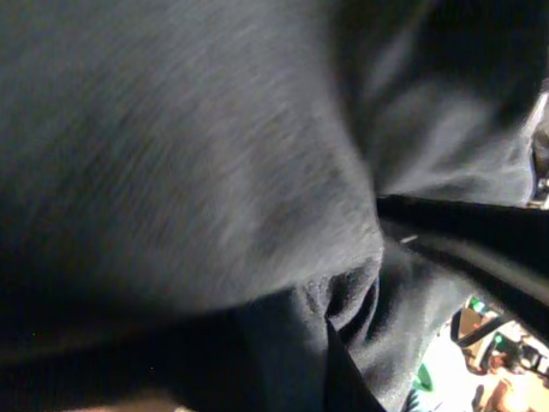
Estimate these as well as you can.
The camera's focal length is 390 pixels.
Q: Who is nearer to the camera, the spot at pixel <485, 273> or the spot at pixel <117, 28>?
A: The nearer one is the spot at pixel <117, 28>.
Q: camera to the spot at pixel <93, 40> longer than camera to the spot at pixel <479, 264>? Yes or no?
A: No.
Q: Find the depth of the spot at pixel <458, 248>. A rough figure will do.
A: Roughly 3 inches from the viewpoint.
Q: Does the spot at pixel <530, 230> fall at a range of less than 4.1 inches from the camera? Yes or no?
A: Yes.
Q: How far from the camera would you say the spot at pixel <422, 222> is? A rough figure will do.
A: Roughly 4 inches from the viewpoint.
